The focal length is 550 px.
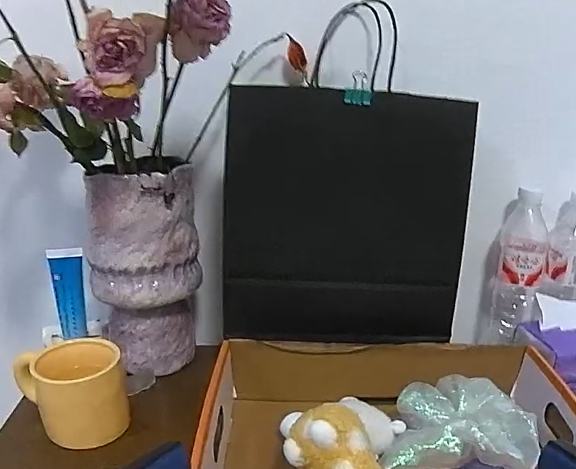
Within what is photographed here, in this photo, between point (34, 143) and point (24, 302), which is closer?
point (34, 143)

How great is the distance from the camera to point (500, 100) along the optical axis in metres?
0.65

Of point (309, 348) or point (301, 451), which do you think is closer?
point (301, 451)

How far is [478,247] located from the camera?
0.70m

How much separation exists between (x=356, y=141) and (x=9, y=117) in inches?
13.61

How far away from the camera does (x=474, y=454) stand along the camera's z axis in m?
0.41

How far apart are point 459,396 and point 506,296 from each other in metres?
0.24

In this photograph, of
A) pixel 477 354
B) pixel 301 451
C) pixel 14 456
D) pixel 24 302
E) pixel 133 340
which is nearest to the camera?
pixel 301 451

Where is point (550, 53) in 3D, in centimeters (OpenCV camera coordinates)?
(32.9, -24.7, 62.7)

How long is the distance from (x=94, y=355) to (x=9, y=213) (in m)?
0.29

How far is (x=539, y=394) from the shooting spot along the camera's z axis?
1.652ft

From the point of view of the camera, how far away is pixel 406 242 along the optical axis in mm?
567

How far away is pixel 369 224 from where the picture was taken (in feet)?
1.85

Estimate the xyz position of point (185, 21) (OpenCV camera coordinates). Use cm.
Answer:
(-9.5, -19.1, 46.1)

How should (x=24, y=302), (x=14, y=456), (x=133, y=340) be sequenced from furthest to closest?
1. (x=24, y=302)
2. (x=133, y=340)
3. (x=14, y=456)

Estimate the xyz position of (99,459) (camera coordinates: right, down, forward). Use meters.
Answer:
(-0.187, 0.206, 0.471)

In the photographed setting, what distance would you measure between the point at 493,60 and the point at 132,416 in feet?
1.96

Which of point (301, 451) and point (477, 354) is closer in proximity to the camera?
point (301, 451)

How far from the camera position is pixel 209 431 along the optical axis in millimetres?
419

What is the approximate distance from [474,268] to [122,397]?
1.556ft

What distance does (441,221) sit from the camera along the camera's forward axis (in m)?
0.56

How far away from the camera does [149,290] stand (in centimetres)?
58.3

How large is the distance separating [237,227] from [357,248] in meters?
0.13
